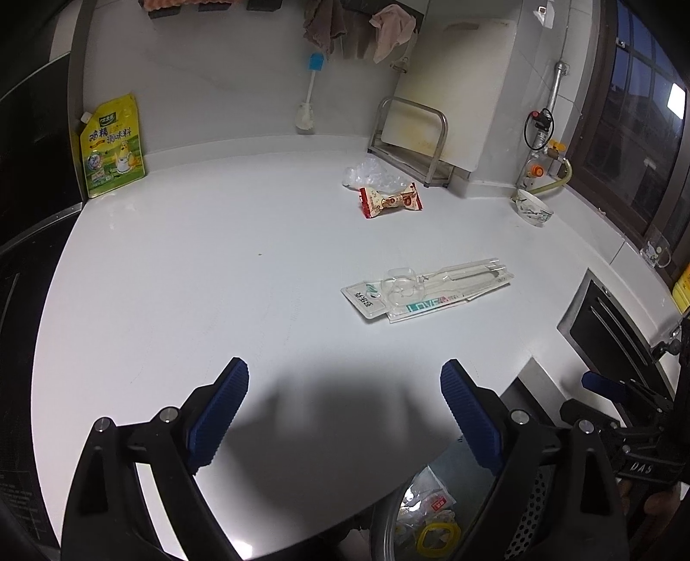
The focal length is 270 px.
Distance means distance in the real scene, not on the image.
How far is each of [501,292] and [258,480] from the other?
331 mm

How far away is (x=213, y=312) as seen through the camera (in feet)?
0.662

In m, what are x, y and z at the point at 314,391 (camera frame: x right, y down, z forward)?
(-0.021, 0.071, 0.174)

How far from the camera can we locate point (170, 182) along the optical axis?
13.93 inches

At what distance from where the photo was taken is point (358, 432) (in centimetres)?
15.8

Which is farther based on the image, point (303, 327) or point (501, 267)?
point (501, 267)

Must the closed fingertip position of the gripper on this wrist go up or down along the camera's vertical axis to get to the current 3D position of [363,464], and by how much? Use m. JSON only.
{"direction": "down", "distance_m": 0.077}

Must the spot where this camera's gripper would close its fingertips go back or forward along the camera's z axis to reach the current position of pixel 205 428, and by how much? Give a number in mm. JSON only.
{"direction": "back", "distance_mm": 62}

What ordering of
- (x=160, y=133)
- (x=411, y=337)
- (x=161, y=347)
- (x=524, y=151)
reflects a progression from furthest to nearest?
(x=524, y=151) > (x=160, y=133) > (x=411, y=337) > (x=161, y=347)

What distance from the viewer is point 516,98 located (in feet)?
1.235

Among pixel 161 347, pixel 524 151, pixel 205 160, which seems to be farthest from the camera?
pixel 524 151

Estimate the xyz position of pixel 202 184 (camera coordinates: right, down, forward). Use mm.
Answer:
(-230, -169, 357)

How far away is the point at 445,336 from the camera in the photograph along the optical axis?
232 mm

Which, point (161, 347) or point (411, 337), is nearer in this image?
point (161, 347)

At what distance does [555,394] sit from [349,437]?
0.792 ft

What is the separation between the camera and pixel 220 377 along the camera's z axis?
91 millimetres

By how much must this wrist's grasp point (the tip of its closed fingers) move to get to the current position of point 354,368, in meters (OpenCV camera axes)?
(0.008, 0.024, 0.063)

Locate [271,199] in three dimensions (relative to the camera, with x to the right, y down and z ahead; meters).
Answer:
(-0.105, -0.128, 0.351)

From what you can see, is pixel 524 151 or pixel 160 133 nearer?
pixel 160 133

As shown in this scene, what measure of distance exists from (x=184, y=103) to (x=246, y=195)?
0.261 metres

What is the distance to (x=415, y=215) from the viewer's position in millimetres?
401

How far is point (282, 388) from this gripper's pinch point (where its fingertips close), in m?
0.067

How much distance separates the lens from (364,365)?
0.644ft

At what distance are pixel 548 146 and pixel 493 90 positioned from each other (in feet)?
1.085

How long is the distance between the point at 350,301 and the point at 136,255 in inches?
9.57

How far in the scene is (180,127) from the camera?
36.2 centimetres

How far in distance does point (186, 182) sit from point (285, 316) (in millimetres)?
330
